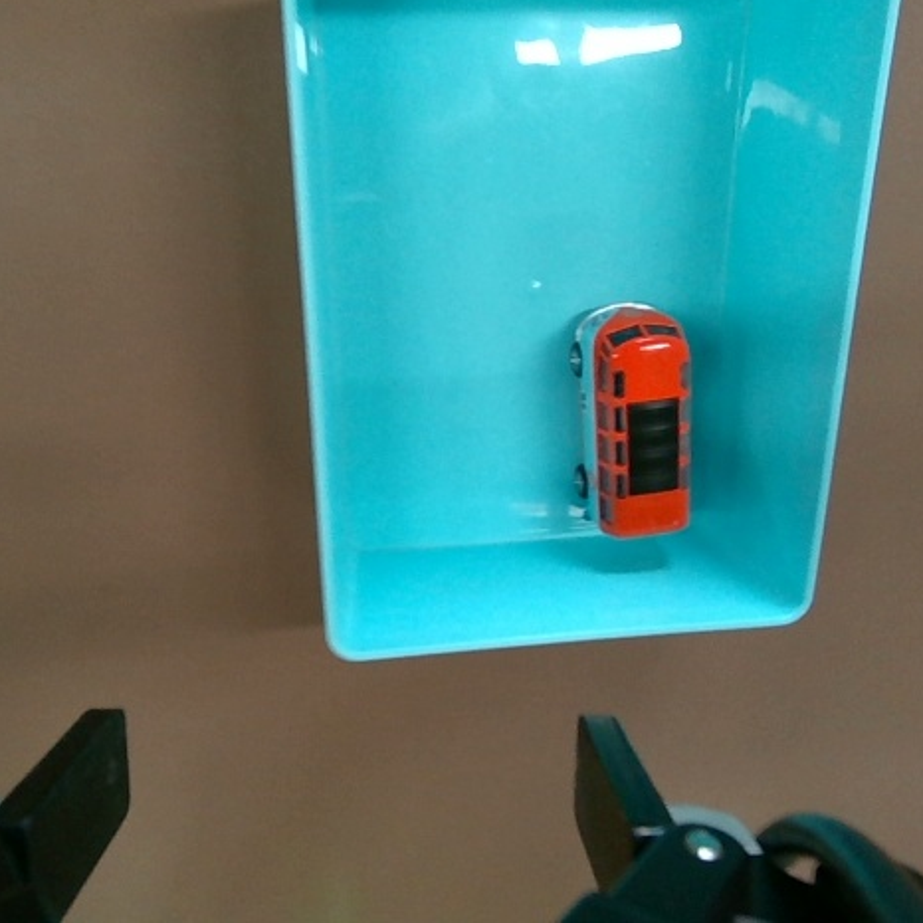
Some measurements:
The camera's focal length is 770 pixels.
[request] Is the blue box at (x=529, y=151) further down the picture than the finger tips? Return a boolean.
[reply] False
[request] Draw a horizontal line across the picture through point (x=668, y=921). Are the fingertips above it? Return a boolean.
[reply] True
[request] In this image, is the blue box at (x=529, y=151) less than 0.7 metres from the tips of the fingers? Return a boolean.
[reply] True
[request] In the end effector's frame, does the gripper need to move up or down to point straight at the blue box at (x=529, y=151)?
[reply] Up
